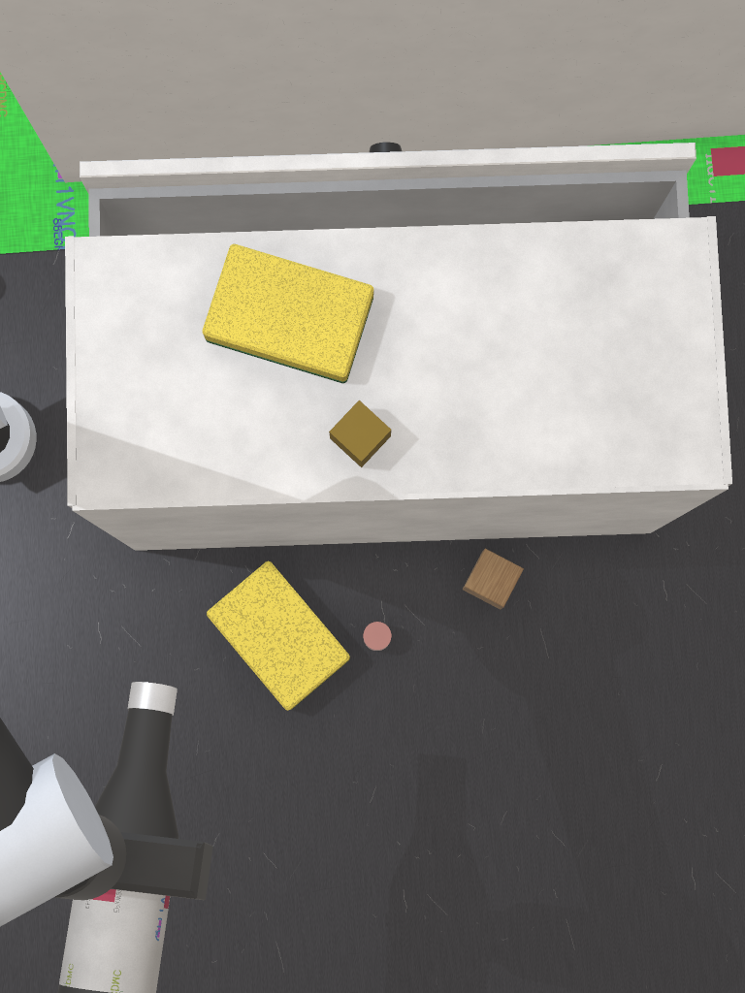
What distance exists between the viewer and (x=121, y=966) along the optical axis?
95.8cm

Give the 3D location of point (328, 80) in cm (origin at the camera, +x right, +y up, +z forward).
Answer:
(-5.5, 52.1, 197.0)

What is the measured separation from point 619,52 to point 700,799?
999 millimetres

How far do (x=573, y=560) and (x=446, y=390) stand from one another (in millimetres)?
344

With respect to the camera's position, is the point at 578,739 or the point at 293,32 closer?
the point at 578,739

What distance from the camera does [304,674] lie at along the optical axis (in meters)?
1.349

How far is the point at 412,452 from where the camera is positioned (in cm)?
110.6

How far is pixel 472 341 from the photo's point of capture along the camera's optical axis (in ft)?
3.661

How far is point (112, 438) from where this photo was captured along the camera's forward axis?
110.6cm

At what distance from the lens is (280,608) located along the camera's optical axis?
1356 millimetres

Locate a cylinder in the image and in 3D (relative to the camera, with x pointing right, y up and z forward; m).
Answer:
(376, 636), at (0.004, -0.121, 1.360)

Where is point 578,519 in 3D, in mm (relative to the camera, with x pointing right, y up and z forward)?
(166, -18, 1268)

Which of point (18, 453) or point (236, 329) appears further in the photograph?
point (18, 453)

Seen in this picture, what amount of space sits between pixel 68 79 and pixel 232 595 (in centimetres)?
84.4

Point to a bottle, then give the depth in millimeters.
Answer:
(135, 804), 988 millimeters

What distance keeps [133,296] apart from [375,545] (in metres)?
0.381

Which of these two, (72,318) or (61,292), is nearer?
(72,318)

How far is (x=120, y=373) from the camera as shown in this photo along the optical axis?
1112 millimetres

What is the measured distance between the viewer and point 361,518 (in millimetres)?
1209
